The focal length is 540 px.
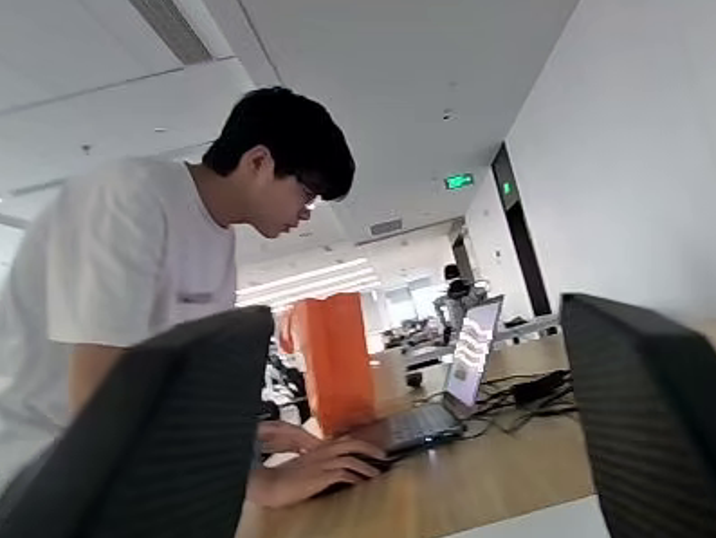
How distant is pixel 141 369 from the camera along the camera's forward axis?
69 mm

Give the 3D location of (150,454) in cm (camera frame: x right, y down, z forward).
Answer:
(-2.4, 2.2, 6.3)

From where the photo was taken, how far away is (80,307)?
2.611 ft

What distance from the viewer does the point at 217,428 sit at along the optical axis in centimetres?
7.9

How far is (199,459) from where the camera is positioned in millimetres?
73

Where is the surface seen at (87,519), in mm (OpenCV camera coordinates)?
(-27, 25, 54)

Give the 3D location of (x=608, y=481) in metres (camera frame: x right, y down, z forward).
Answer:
(0.041, 0.035, 0.086)

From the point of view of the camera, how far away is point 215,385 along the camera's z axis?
78 mm

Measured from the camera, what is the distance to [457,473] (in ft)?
2.33

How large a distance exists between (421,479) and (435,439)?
0.559 ft

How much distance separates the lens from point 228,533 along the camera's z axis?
8.0cm

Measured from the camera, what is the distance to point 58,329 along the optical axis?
79.6cm

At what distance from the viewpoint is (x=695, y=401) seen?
6.5 cm
